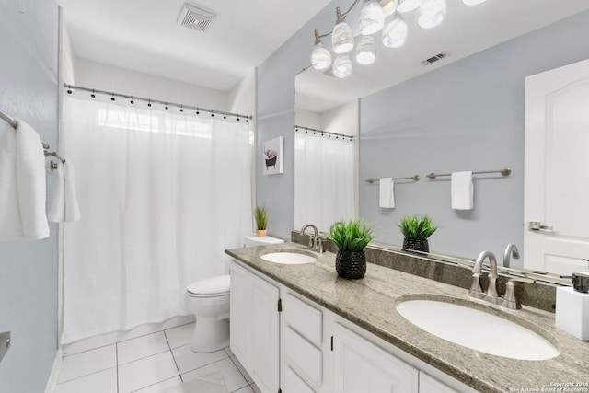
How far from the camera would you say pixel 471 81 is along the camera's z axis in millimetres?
1063

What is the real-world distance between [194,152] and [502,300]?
239 cm

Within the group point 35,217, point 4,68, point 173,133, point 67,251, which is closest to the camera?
point 35,217

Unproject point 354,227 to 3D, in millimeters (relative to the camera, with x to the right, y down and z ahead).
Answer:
(290, 151, 1271)

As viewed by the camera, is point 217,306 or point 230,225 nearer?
point 217,306

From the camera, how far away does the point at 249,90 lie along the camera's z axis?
2.83 meters

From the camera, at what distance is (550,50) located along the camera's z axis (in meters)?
0.86

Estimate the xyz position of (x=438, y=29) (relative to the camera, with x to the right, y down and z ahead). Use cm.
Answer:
(66, -76, 121)

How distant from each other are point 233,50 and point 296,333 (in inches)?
92.7

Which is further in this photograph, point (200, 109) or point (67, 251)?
point (200, 109)

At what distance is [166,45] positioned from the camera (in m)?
2.29

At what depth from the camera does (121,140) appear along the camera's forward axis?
217 centimetres

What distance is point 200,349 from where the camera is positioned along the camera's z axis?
202 cm

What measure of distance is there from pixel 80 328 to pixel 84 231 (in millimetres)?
737

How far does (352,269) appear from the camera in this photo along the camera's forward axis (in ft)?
3.93

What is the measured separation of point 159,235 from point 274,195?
3.48ft

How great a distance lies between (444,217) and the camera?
3.92 ft

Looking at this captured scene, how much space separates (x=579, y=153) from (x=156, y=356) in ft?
8.44

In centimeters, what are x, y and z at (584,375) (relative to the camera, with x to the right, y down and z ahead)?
(60, 37, 54)

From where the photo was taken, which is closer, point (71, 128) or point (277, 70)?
point (71, 128)

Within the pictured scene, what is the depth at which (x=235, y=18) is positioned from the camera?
6.53ft

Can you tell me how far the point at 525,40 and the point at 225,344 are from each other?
2.49 meters

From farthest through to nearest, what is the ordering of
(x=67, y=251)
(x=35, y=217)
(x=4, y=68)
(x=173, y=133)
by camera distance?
(x=173, y=133), (x=67, y=251), (x=4, y=68), (x=35, y=217)
